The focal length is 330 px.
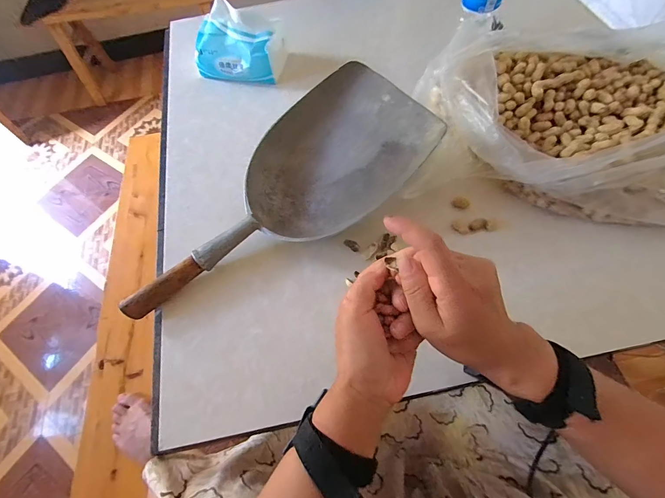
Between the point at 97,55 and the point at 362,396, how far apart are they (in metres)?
1.833

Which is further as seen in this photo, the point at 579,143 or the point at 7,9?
the point at 7,9

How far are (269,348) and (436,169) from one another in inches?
12.55

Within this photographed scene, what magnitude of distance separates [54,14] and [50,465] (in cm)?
161.0

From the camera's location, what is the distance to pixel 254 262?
42.8 centimetres

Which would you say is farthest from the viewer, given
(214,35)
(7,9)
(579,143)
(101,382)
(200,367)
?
(7,9)

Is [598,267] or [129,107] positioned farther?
[129,107]

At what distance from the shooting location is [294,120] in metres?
0.457

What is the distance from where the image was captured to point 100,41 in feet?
4.499

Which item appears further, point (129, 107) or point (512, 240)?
point (129, 107)

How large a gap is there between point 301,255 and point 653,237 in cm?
41.4

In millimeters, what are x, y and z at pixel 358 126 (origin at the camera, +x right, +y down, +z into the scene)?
(34, -166, 451)

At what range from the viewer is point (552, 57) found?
441mm

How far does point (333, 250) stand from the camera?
426mm

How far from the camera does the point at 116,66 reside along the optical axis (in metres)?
1.456

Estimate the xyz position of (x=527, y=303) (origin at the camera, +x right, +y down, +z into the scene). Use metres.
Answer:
(0.226, 0.064, 0.406)

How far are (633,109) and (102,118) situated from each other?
1894 millimetres

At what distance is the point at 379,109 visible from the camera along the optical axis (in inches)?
17.29

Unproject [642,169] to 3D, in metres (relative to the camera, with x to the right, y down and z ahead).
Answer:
(0.329, -0.086, 0.372)

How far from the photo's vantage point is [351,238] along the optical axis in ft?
1.409

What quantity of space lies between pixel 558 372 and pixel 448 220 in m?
0.223

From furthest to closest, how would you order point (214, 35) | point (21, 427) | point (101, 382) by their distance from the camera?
1. point (21, 427)
2. point (101, 382)
3. point (214, 35)

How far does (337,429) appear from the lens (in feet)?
0.834
